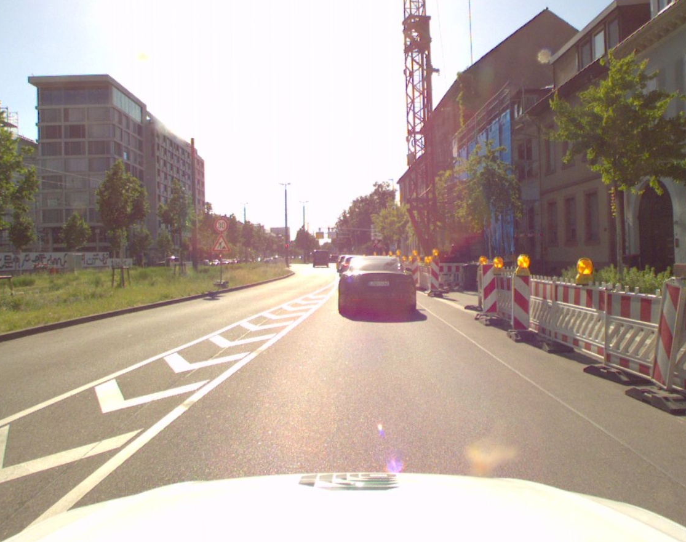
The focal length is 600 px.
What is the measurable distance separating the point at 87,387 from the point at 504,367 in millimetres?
5187

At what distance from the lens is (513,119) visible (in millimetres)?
35413

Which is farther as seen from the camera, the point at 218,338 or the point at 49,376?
the point at 218,338

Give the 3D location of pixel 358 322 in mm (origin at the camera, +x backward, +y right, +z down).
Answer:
(-13076, 324, 1097)

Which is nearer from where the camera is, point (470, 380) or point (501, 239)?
point (470, 380)

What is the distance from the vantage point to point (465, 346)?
9.75 m

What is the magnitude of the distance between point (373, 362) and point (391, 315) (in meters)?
6.10

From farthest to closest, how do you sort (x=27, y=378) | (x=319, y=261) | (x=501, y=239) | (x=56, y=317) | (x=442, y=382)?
(x=319, y=261), (x=501, y=239), (x=56, y=317), (x=27, y=378), (x=442, y=382)

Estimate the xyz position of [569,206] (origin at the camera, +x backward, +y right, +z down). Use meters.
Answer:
(-27.77, 10.55, -3.00)

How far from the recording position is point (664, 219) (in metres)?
20.1

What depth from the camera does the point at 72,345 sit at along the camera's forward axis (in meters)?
10.2

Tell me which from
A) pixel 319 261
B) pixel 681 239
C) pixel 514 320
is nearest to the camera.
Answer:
pixel 514 320

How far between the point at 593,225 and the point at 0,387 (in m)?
23.8

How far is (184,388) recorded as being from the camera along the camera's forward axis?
6.86 m

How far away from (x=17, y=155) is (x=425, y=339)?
42.8 ft

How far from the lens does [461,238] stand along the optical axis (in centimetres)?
3218

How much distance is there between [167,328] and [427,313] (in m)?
6.35

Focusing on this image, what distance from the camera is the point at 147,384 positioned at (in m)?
7.10

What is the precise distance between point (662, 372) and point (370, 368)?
348 centimetres

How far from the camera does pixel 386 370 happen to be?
25.7ft

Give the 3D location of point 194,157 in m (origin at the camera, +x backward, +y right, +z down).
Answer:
(-41.16, -10.39, -7.85)

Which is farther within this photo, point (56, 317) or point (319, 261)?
point (319, 261)

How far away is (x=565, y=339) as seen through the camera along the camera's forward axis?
8893 mm
